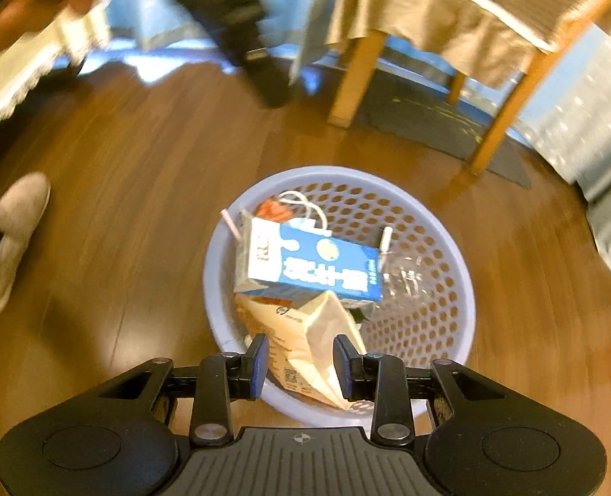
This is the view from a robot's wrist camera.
Which is farther from the spot the photo was taken from, the surface at (541, 289) or the surface at (458, 55)?

The more distant is the surface at (541, 289).

Of the two, the surface at (129, 130) and the surface at (388, 160), which is closest to the camera?

The surface at (129, 130) is nearer the lens.

Estimate the distance that separates the surface at (541, 289) and the surface at (199, 171).

Close to 75.1 centimetres.

Tell me the distance from the viewpoint to the surface at (199, 171).

It's roughly 48.3 centimetres from the lens.

